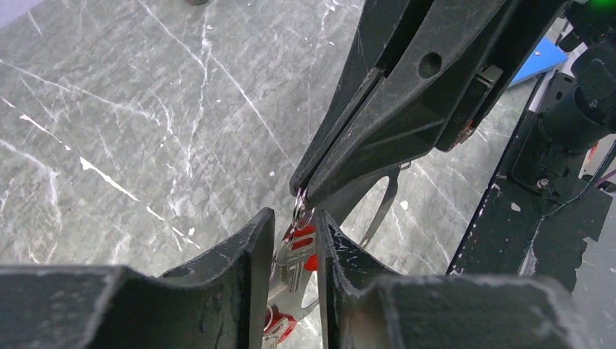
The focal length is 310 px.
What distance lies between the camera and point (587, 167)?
0.39 meters

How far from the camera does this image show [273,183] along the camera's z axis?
1.225 ft

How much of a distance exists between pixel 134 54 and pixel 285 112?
0.24m

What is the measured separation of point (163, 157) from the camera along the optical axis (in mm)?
385

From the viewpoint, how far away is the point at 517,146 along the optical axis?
0.40m

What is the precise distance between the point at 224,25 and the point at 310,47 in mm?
138

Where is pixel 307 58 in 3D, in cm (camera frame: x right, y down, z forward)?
(0.1, -17.0, 45.3)

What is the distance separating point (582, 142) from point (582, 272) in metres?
0.15

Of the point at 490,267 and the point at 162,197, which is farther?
the point at 162,197

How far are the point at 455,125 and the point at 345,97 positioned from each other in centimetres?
6.3

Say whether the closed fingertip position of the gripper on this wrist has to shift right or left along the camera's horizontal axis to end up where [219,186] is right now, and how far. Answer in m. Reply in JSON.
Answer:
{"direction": "left", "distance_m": 0.097}

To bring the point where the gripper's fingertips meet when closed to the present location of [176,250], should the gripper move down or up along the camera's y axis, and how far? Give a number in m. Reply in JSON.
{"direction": "down", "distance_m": 0.063}

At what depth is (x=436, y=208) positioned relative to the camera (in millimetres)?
364

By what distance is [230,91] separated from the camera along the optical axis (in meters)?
0.43

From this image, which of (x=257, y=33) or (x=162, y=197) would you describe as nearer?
(x=162, y=197)

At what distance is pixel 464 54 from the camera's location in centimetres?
12.4

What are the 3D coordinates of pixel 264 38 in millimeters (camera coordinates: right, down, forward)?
(-63, -206, 468)

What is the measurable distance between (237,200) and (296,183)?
231mm

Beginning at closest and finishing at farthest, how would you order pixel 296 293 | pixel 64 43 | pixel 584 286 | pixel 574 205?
pixel 296 293 → pixel 584 286 → pixel 574 205 → pixel 64 43

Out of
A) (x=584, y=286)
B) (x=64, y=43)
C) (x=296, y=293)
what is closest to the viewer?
(x=296, y=293)

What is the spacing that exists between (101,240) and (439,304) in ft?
1.30

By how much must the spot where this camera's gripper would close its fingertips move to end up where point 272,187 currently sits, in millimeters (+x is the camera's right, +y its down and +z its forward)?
(-35, -4, 222)

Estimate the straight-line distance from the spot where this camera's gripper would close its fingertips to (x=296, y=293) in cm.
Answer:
6.4

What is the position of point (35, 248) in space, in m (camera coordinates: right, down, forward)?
(-0.296, 0.078, 0.338)

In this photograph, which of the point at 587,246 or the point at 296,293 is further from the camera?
the point at 587,246

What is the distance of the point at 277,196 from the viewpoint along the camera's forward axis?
1.202 feet

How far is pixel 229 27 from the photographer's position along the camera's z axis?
1.561ft
